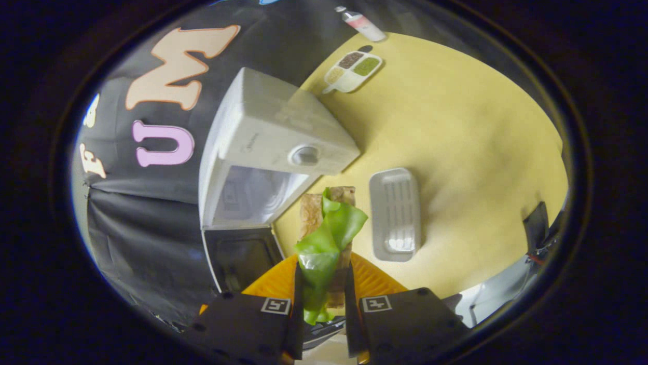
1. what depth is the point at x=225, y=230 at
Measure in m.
I'd say 0.400 metres.
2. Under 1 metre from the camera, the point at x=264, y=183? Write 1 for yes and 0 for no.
1
